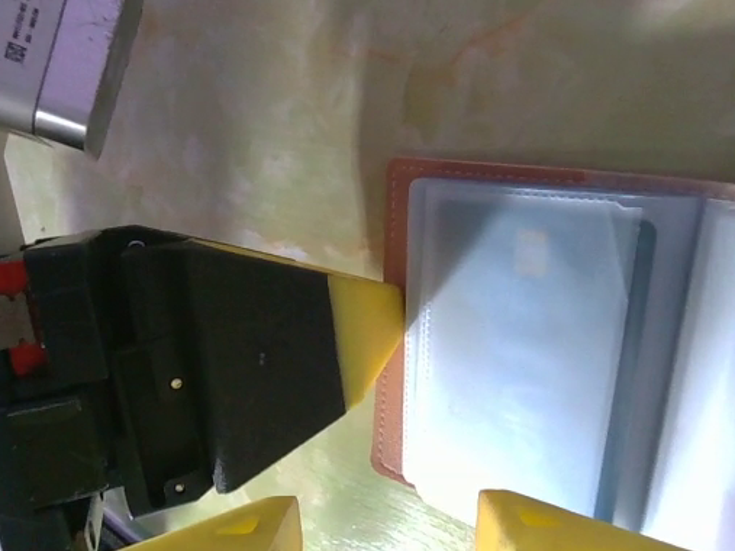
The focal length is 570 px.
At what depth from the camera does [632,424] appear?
0.125 m

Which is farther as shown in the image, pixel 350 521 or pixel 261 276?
pixel 350 521

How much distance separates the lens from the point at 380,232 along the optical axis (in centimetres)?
17.7

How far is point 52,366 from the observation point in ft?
0.314

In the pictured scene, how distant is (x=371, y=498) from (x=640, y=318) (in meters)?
0.125

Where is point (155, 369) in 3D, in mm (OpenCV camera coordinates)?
(-47, 21, 126)

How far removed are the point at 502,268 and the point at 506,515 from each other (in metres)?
0.071

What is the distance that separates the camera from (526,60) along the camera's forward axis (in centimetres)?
13.7

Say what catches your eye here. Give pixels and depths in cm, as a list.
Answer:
- card [534,355]: 13.7 cm

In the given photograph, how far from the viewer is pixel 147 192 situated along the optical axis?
25.5cm

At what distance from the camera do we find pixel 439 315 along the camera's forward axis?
0.155m

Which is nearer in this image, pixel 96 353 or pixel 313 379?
pixel 96 353

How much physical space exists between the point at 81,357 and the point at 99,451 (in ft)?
0.056

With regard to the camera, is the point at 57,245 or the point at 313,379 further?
the point at 313,379

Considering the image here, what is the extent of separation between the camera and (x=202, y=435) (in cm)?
13.3

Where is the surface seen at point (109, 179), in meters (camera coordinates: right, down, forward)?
(-0.124, -0.046, 0.274)

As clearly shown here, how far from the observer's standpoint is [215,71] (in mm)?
209
